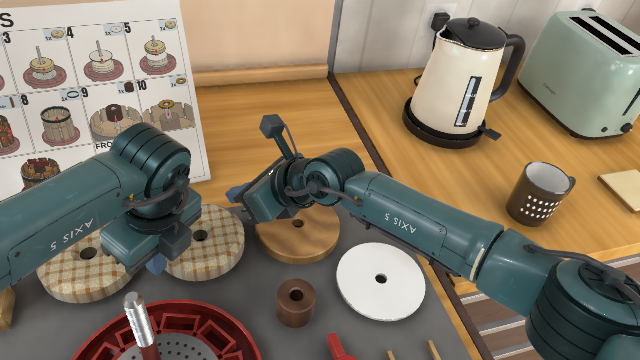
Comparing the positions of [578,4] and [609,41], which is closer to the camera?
[609,41]

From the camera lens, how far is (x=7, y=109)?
2.177ft

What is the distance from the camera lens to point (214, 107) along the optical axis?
0.962 metres

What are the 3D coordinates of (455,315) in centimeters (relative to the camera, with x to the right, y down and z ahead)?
(19.9, 19.9, 66.8)

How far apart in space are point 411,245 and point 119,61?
0.527m

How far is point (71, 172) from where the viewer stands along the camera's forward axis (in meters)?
0.367

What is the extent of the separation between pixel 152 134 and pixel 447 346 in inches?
18.40

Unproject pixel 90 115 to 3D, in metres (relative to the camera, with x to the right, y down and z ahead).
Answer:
(-0.357, -0.100, 0.708)

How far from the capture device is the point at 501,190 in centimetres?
87.4

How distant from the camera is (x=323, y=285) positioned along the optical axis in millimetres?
666

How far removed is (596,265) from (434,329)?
11.78 inches

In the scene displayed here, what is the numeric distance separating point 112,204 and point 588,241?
77.8 centimetres

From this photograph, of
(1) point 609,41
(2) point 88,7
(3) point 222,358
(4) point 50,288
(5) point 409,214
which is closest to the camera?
(5) point 409,214

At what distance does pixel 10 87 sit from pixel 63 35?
106 millimetres

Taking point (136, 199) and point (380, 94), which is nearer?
point (136, 199)

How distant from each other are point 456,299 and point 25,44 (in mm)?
734

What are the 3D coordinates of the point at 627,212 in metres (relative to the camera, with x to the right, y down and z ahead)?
(0.588, 0.062, 0.869)

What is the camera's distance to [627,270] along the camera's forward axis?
914 mm

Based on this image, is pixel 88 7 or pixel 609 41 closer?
pixel 88 7

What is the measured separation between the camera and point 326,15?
0.998 meters

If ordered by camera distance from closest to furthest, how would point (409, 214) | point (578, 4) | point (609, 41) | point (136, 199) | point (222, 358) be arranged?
point (136, 199) → point (409, 214) → point (222, 358) → point (609, 41) → point (578, 4)

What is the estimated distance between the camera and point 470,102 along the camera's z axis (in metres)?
0.888

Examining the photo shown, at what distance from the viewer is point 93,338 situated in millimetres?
544
